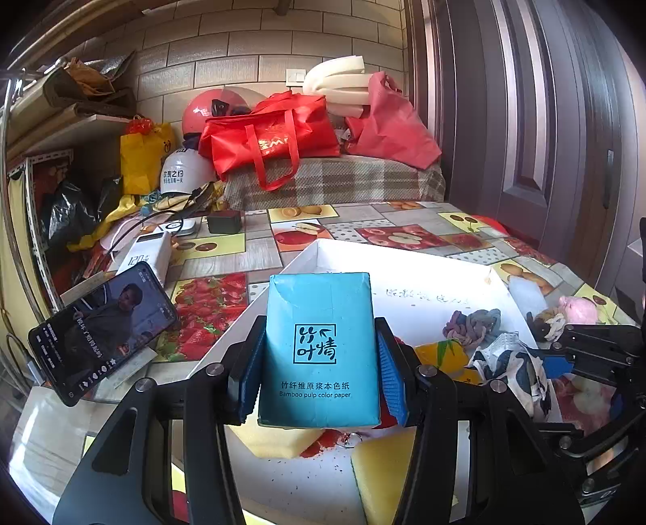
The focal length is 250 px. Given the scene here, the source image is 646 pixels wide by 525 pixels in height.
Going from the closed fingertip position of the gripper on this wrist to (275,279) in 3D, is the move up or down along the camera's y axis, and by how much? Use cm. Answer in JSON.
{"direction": "up", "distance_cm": 2.8}

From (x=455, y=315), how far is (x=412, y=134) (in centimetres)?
68.6

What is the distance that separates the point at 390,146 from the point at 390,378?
77.5cm

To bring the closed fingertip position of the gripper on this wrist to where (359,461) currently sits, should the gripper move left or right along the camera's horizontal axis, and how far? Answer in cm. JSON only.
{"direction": "right", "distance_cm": 2.1}

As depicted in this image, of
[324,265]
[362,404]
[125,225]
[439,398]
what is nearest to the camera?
[439,398]

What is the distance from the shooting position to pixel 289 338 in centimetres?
10.0

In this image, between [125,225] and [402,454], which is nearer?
[402,454]

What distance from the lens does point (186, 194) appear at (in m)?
0.709

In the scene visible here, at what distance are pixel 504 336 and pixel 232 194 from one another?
0.729 m

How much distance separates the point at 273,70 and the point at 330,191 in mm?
631

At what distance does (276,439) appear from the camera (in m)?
0.114

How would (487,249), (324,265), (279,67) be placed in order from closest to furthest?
(324,265), (487,249), (279,67)

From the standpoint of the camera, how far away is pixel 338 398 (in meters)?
0.086

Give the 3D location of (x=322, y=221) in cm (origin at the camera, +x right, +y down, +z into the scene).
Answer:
(0.6, -9.5, 54.1)

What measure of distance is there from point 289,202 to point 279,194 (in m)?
0.039

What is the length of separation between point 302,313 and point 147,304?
0.618 ft

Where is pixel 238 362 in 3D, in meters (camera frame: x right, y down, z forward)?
(-0.029, 0.035, 0.080)

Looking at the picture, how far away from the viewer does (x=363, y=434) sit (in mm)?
137

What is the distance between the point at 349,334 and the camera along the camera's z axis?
10.0cm

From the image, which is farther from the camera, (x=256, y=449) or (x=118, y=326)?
(x=118, y=326)

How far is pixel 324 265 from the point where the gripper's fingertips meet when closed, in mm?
226

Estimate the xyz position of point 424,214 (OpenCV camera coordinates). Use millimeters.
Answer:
(272, -130, 596)

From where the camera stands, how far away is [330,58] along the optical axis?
816 millimetres

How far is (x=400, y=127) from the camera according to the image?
2.236 ft

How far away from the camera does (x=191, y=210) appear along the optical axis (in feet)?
2.204

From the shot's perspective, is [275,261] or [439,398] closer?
[439,398]

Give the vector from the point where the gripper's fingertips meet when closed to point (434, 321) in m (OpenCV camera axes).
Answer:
(0.124, 0.027, 0.114)
